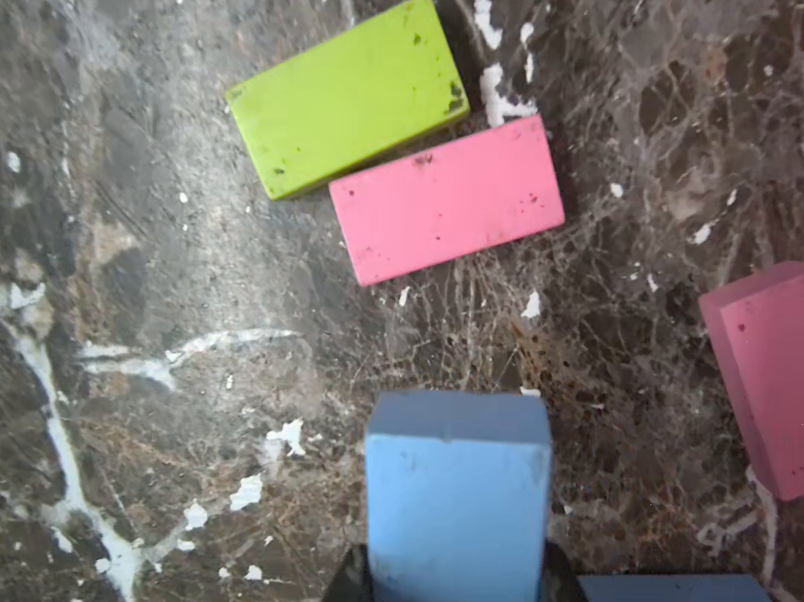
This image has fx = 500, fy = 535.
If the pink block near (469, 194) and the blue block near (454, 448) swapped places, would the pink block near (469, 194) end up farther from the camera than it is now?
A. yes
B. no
B
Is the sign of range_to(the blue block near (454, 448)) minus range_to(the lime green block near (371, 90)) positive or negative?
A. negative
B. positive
A
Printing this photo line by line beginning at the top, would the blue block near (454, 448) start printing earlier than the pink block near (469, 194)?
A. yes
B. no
B
